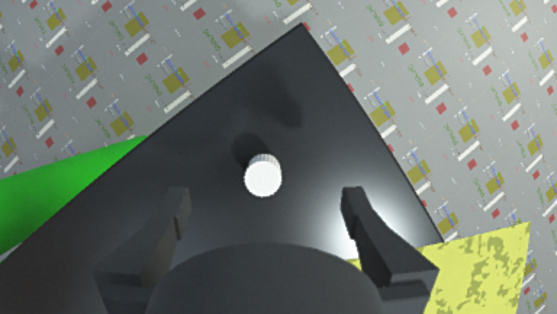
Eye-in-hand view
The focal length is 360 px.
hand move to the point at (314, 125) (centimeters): right: 2.8, up: 0.9, forward: 6.6
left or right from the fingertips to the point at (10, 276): left
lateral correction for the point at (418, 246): right
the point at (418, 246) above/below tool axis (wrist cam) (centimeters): down: 6.5
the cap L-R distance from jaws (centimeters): left: 0.1
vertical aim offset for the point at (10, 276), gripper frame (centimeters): down: 11.2
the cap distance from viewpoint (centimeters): 18.3
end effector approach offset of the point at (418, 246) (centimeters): 4.3
